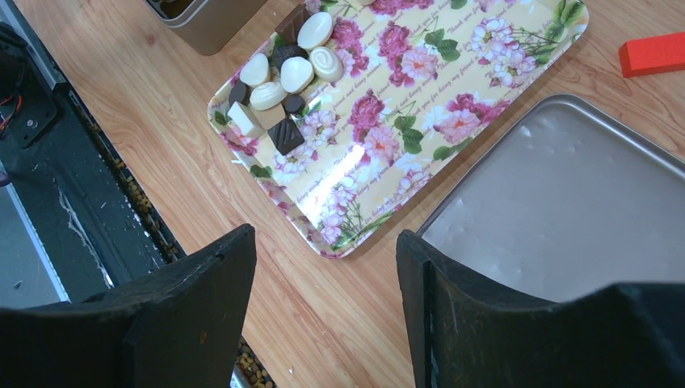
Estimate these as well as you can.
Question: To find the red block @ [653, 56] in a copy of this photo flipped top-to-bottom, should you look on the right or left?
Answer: Right

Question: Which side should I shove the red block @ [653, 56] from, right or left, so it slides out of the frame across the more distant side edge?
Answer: Right

